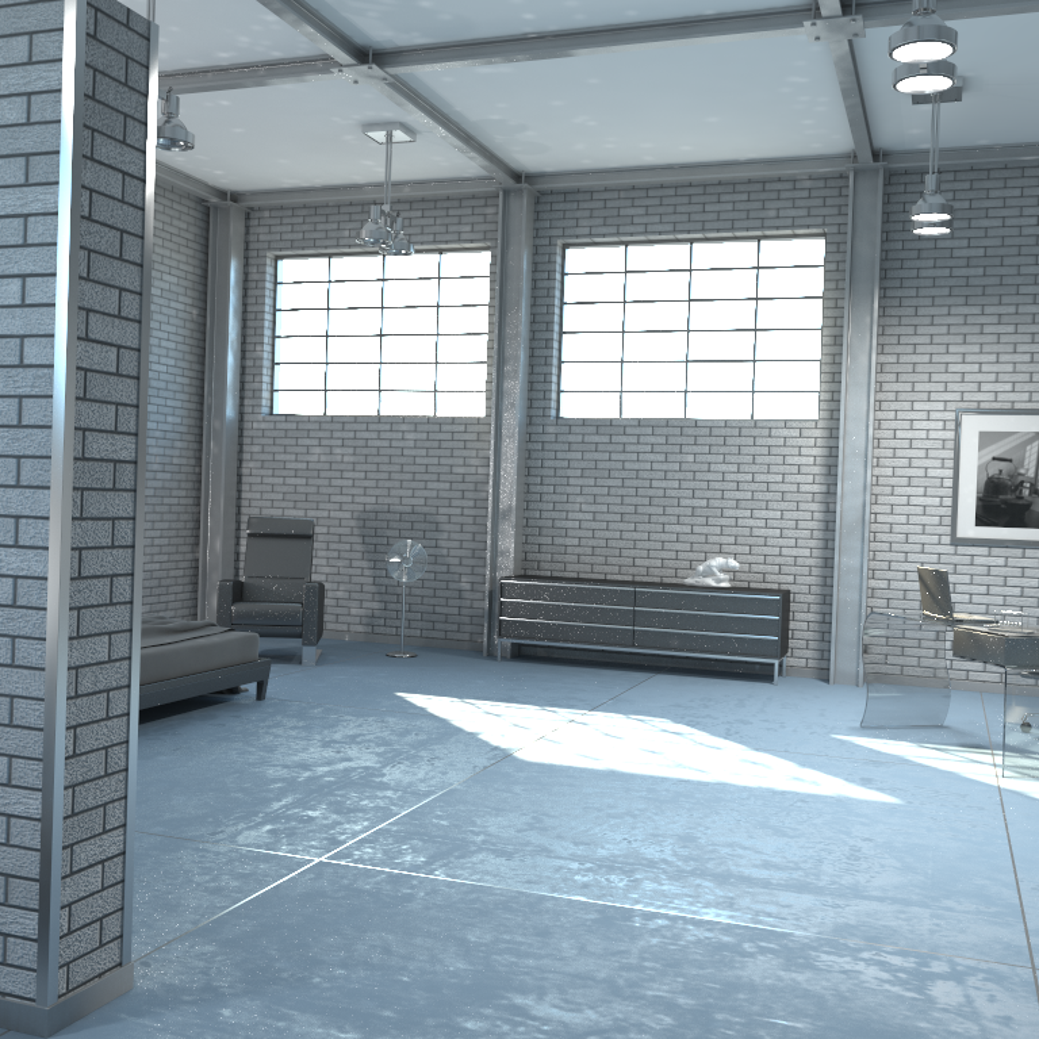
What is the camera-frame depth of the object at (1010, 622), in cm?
622.2
